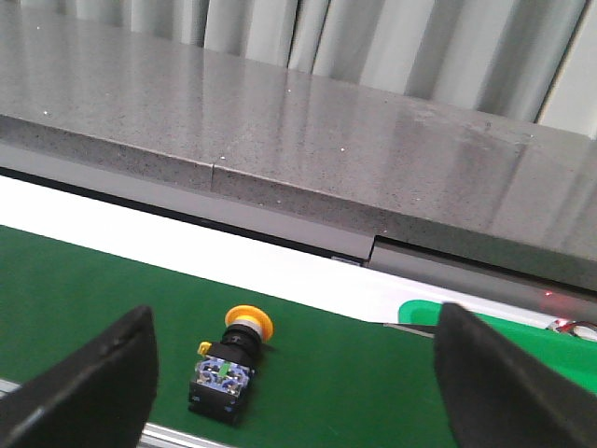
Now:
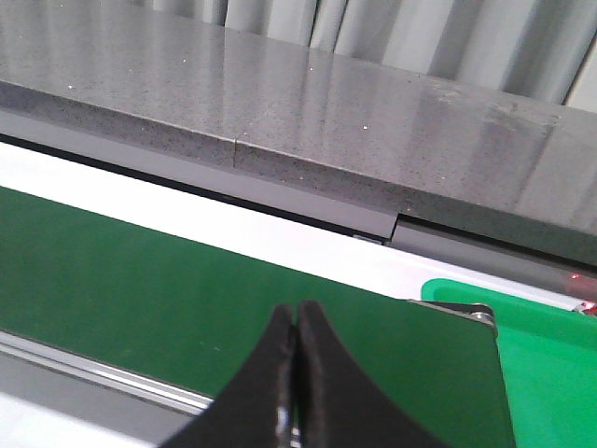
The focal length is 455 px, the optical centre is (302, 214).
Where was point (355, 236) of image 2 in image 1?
[334, 258]
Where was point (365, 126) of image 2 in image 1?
[342, 148]
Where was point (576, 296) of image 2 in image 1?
[550, 313]
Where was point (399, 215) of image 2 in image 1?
[377, 236]
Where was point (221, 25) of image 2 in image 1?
[200, 46]
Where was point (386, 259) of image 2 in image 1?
[365, 280]
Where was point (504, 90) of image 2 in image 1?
[478, 109]
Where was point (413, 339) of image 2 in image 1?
[390, 365]
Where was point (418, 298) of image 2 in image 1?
[395, 321]
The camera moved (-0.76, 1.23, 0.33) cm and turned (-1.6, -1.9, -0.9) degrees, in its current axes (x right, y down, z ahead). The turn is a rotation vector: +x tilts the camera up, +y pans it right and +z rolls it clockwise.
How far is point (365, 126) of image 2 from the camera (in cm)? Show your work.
Same point in image 1: (342, 148)
Lens distortion: small
Corrected for the turn = (342, 148) rotated by (1.6, 1.9, 0.9) degrees = (359, 135)
Parallax in y = 135 - 126 = 9 px, too small to triangulate
Estimated depth ≈ 65.7 cm
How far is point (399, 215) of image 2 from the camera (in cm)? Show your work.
Same point in image 1: (377, 236)
Lens distortion: small
Corrected for the turn = (377, 236) rotated by (1.6, 1.9, 0.9) degrees = (392, 225)
Parallax in y = 225 - 215 = 10 px
Pixels from centre = 225 - 214 = 11 px
Depth = (focal length × move down - pixels from centre × move ahead) / parallax = (455 × 1.23 - 11 × 0.33) / 10 = (559.65 - 3.63) / 10 = 556.02 / 10 = 55.6 cm
